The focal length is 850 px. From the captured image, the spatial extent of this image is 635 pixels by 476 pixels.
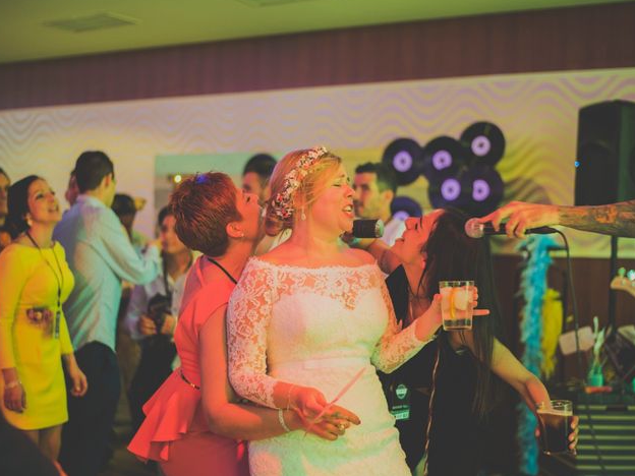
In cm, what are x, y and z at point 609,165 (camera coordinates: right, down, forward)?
(176, -44, 515)

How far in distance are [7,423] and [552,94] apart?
5.31 metres

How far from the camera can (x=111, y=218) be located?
4648 mm

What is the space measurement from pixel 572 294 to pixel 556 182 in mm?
3356

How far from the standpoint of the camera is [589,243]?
19.3 ft

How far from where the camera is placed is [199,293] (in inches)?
101

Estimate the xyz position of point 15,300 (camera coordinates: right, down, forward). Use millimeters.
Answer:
(-1419, 294, 4011)

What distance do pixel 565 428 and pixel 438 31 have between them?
4.50 meters

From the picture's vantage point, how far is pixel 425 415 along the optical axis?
3.12 m

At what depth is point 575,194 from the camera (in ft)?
17.6

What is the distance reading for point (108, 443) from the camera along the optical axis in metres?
5.97

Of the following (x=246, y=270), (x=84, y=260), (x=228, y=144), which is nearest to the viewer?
(x=246, y=270)

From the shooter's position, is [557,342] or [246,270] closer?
[246,270]

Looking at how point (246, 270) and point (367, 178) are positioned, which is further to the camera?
point (367, 178)

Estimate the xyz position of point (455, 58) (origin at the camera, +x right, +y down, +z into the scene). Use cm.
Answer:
(103, -134, 637)

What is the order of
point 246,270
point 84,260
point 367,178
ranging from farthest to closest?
point 367,178, point 84,260, point 246,270

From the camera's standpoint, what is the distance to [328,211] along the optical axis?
96.4 inches

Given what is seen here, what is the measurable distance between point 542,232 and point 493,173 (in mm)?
3383

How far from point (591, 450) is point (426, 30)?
3356 millimetres

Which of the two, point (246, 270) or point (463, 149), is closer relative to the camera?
point (246, 270)

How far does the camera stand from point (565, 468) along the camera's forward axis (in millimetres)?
4729

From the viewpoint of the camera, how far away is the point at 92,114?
799cm

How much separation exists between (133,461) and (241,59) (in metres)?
3.46
